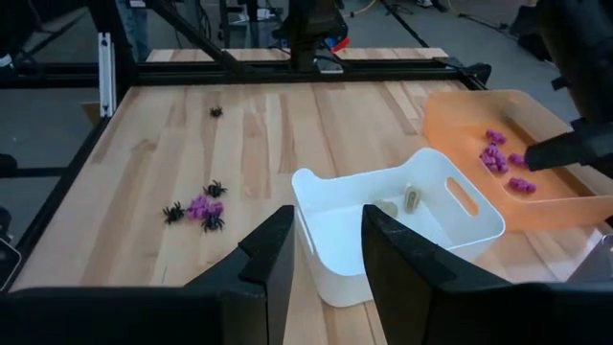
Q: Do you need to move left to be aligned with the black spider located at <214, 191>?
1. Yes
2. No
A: 1
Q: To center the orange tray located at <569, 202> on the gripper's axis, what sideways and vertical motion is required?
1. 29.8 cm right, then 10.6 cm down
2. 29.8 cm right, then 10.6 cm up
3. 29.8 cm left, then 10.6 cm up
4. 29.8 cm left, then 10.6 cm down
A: 1
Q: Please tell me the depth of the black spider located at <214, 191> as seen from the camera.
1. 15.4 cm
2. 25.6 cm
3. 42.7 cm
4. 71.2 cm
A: 3
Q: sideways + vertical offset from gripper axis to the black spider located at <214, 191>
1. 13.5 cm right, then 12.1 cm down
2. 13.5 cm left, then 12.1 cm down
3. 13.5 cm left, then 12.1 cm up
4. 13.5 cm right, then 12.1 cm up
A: 2
